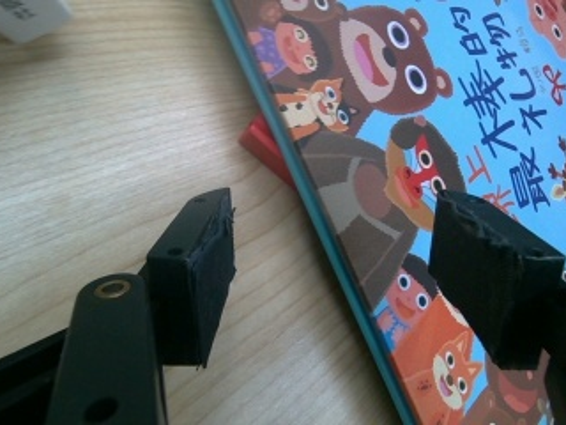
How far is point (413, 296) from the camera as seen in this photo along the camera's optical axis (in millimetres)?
123

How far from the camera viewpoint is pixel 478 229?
3.00 inches

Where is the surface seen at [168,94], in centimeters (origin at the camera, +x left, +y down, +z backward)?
(3.5, -3.6, -12.0)

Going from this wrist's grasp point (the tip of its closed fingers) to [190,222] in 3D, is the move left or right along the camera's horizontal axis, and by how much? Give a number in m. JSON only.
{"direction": "left", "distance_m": 0.032}

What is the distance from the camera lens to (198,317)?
0.069m

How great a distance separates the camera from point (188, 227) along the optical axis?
0.251 feet

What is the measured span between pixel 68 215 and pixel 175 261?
5.2 centimetres

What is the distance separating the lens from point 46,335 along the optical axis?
93mm

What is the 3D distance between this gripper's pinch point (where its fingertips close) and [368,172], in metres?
0.024

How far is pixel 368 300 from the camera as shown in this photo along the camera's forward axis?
0.114m

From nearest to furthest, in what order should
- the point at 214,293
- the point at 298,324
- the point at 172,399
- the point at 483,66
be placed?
the point at 214,293
the point at 172,399
the point at 298,324
the point at 483,66

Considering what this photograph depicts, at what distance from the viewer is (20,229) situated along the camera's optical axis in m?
0.095

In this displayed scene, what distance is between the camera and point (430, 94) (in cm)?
14.8

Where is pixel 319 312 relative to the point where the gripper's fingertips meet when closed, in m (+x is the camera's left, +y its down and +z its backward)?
(0.001, 0.032, -0.018)

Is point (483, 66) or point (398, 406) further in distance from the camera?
point (483, 66)

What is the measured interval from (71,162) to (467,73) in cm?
15.6

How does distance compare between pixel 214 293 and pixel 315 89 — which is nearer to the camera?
pixel 214 293

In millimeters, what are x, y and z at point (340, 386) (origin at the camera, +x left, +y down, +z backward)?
(-19, 58, -127)

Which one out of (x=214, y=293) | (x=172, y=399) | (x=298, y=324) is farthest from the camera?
(x=298, y=324)

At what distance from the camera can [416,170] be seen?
135mm

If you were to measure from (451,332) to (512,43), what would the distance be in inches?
5.95

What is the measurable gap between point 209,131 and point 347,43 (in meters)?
0.057

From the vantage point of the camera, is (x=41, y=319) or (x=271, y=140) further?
(x=271, y=140)

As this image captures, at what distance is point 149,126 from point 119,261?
1.59 inches

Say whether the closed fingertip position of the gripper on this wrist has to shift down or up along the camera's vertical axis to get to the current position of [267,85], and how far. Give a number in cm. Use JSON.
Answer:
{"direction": "up", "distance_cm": 3.9}

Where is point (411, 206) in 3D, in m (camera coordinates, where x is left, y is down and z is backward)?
(-0.044, -0.002, -0.130)

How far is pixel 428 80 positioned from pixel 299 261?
8.8 cm
